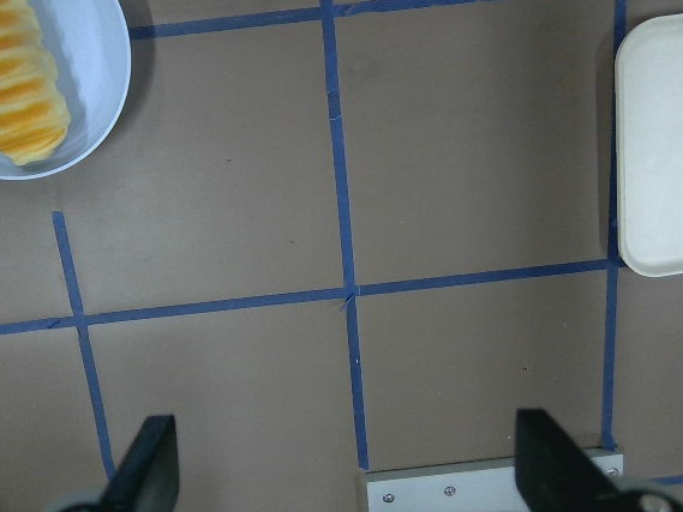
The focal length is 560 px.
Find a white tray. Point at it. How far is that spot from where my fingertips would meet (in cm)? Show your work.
Where the fingertips would meet: pixel (342, 425), depth ≈ 16.0 cm
White tray: pixel (649, 59), depth ≈ 45.7 cm
Forward = object depth - fingertip depth = 45.7 - 16.0 = 29.7 cm
Right of the fingertips ≈ 27.5 cm
Down from the fingertips ≈ -19.4 cm
Total distance = sqrt(forward^2 + right^2 + down^2) = sqrt(29.7^2 + 27.5^2 + (-19.4)^2) = 44.9 cm
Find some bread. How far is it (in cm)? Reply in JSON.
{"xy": [9, 71], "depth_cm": 41.2}
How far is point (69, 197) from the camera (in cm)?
48.0
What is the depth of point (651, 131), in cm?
47.1
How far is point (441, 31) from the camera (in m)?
0.453
